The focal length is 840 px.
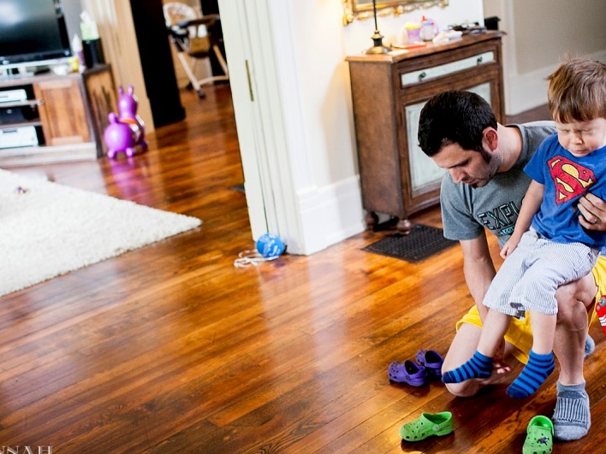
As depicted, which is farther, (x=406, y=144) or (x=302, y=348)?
(x=406, y=144)

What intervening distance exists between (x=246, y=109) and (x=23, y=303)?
50.1 inches

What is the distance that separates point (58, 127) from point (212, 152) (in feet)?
4.39

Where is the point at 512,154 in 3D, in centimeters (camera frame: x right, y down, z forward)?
(56, -20, 224)

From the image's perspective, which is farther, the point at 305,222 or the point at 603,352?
the point at 305,222

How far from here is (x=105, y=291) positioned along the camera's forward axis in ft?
12.0

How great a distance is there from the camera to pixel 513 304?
82.4 inches

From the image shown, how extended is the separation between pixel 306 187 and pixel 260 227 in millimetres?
330

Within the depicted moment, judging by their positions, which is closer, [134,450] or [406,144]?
[134,450]

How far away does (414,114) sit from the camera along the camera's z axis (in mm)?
3847

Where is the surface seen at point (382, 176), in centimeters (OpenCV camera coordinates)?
(37, -24, 392)

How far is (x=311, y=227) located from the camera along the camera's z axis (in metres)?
3.85

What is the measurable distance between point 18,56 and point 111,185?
1.82m

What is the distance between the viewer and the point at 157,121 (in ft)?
24.5

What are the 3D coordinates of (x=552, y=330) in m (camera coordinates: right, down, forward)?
(0.62, 0.26, 2.06)

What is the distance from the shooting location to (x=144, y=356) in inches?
117

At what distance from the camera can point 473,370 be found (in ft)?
7.21

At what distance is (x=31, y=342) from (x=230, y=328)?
0.77 metres

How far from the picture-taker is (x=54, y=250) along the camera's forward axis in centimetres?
430

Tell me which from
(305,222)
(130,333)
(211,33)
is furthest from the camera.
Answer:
(211,33)

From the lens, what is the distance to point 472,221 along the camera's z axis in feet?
7.73

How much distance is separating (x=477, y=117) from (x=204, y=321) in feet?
5.03

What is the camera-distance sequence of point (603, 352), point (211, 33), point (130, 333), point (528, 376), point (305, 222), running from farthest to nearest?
point (211, 33) > point (305, 222) > point (130, 333) > point (603, 352) > point (528, 376)
